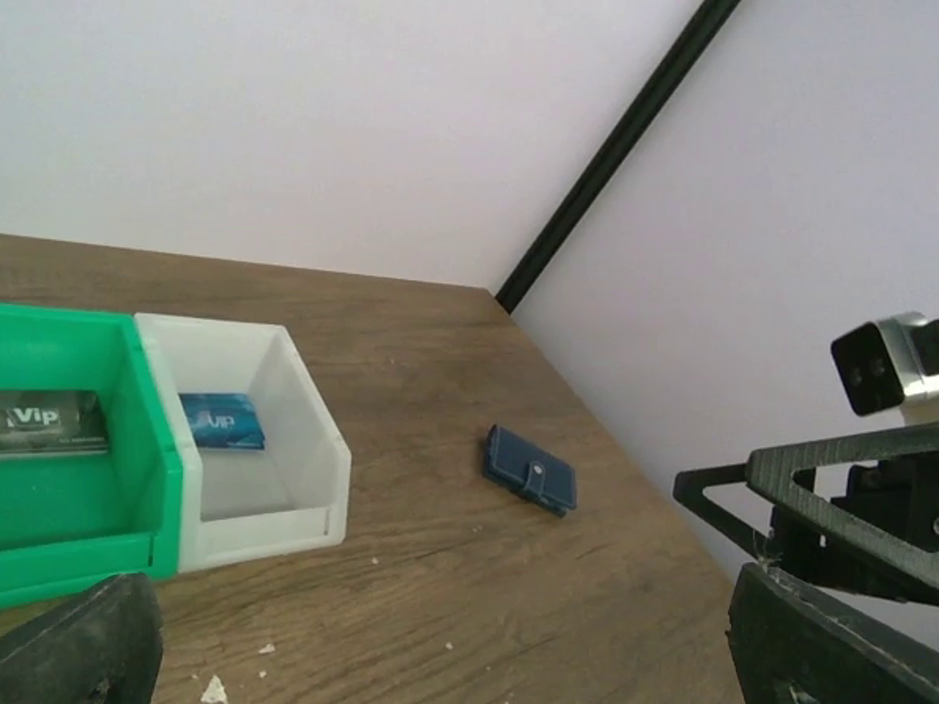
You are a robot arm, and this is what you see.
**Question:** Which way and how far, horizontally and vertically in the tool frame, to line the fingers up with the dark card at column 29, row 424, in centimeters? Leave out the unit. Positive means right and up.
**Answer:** -27.7, -12.6

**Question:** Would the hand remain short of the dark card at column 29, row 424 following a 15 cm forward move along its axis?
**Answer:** yes

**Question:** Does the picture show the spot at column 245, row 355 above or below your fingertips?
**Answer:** above

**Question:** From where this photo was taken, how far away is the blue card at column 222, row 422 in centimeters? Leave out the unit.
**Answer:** 50.2

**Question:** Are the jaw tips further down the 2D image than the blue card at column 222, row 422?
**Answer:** yes

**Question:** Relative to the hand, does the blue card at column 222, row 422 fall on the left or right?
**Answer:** left

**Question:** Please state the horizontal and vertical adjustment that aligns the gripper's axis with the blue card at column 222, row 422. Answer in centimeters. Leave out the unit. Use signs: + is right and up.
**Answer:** -17.9, -16.9

